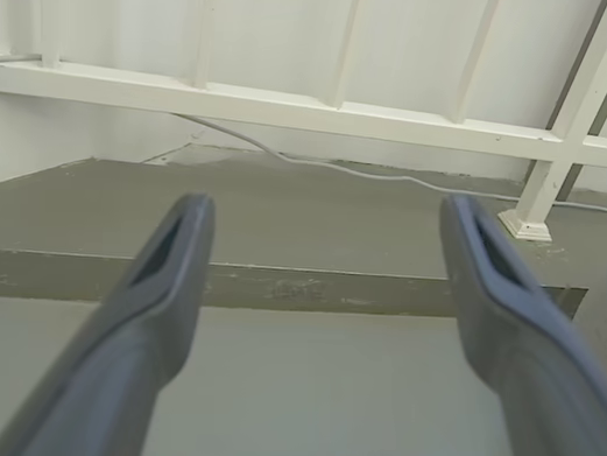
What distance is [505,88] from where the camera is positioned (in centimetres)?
112.6

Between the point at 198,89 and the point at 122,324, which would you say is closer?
the point at 122,324

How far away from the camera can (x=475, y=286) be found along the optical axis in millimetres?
84

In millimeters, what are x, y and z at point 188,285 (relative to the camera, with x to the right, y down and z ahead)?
(-17, 8, 86)

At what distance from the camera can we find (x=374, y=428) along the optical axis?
69.2cm

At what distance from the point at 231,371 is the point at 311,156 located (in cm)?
49.3

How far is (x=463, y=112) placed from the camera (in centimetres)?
84.3

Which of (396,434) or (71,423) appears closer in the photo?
(71,423)

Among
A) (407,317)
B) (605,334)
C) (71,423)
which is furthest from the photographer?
(407,317)

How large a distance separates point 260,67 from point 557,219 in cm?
62.3

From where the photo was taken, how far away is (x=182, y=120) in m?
0.996

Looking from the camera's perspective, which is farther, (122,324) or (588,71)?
(588,71)

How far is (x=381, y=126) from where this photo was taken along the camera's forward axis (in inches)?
32.53

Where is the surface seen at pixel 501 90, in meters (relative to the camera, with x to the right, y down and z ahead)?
(0.399, -0.277, 1.128)

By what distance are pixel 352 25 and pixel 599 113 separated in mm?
633

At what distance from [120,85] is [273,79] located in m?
0.355

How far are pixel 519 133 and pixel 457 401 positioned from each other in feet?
1.376

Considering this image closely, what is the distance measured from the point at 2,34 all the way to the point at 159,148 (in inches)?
13.50

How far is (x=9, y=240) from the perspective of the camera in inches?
28.21

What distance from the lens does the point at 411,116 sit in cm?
84.9

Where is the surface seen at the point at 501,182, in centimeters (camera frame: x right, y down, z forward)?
(39.8, -9.2, 114.1)

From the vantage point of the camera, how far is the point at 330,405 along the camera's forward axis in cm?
70.8

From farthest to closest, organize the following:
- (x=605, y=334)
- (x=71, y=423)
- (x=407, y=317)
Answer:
(x=407, y=317)
(x=605, y=334)
(x=71, y=423)
